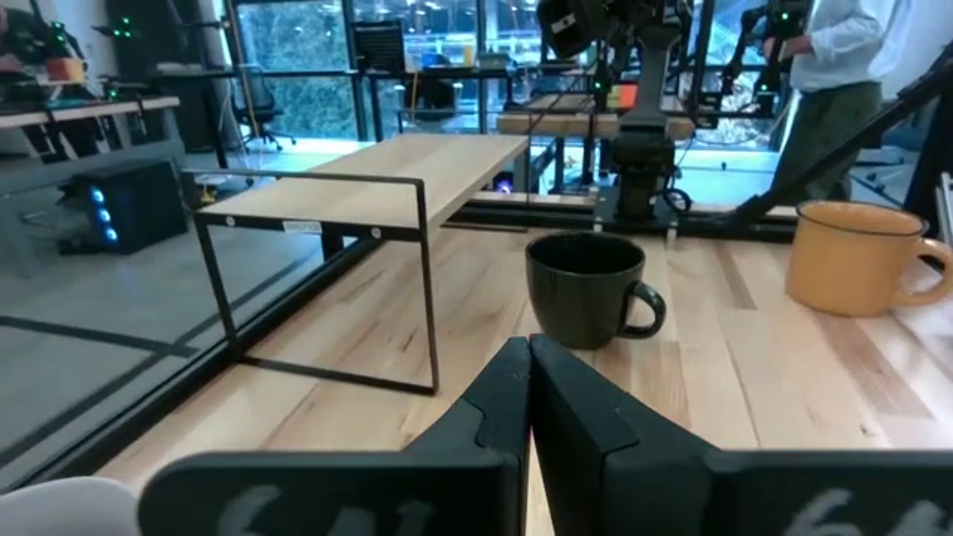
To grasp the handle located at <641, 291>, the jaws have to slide right.
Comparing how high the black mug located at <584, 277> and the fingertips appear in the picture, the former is higher.
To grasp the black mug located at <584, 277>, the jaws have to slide right.
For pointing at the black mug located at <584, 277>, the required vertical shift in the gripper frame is down.
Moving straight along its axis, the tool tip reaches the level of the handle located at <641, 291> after 30.0 cm.
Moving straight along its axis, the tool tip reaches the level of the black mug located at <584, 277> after 28.2 cm.
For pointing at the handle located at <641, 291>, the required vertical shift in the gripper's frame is down.
